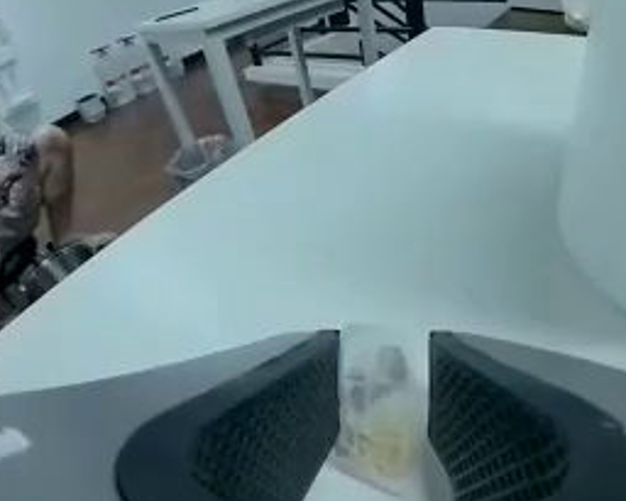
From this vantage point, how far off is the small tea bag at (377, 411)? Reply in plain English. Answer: Its depth is about 131 millimeters.
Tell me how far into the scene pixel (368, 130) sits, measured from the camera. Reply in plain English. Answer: It's about 270 millimeters away.
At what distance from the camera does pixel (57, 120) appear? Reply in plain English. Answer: Close to 3029 millimeters.
